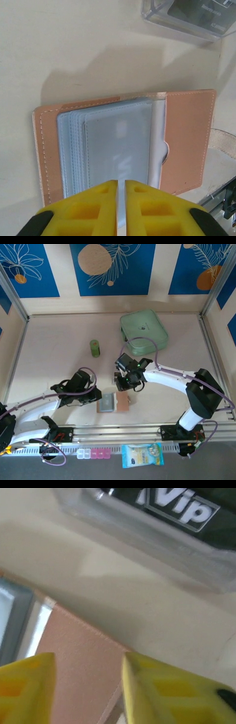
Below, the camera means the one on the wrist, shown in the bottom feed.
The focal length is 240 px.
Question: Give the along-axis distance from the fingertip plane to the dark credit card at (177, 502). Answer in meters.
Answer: 0.029

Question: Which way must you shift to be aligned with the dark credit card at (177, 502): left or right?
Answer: right

